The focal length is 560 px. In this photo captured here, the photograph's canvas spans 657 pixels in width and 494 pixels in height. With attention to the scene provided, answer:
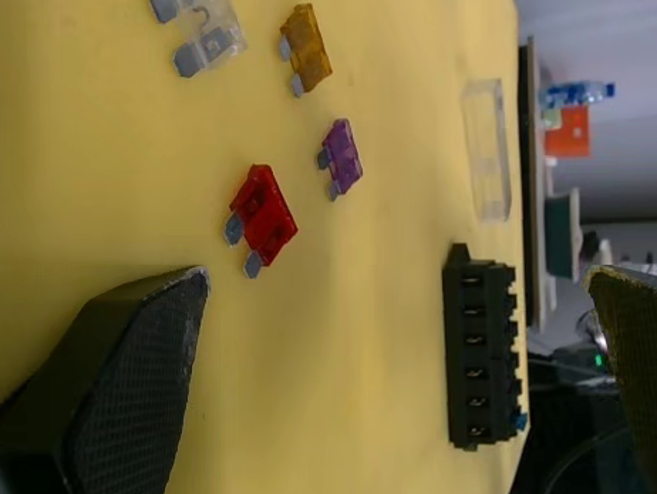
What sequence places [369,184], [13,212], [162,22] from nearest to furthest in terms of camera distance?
[13,212] → [162,22] → [369,184]

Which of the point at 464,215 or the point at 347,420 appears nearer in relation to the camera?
the point at 347,420

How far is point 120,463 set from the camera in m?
0.07

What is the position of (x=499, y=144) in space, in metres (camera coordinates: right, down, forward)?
(0.109, -0.065, 0.353)

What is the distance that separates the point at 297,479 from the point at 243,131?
3.24 inches

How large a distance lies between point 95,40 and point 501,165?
0.31 metres

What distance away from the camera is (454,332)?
278 mm

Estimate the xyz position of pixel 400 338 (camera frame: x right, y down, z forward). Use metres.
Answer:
(0.027, 0.034, 0.212)

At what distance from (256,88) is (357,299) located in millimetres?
76

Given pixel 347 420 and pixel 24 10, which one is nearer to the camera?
pixel 24 10

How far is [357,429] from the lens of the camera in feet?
0.56

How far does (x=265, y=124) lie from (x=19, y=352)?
0.07 meters

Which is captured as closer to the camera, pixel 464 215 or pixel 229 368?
pixel 229 368

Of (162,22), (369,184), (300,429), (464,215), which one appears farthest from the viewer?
(464,215)

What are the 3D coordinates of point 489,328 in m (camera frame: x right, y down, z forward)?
(0.081, 0.040, 0.277)

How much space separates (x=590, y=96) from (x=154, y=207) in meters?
1.43

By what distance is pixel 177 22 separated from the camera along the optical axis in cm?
9.9

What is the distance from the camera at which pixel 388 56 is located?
0.21 meters

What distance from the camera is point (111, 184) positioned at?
0.280 feet

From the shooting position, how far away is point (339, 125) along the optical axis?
0.519 ft

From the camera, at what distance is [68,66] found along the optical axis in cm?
7.9

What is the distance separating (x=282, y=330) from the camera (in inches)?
5.14

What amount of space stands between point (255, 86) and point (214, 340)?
0.183 feet
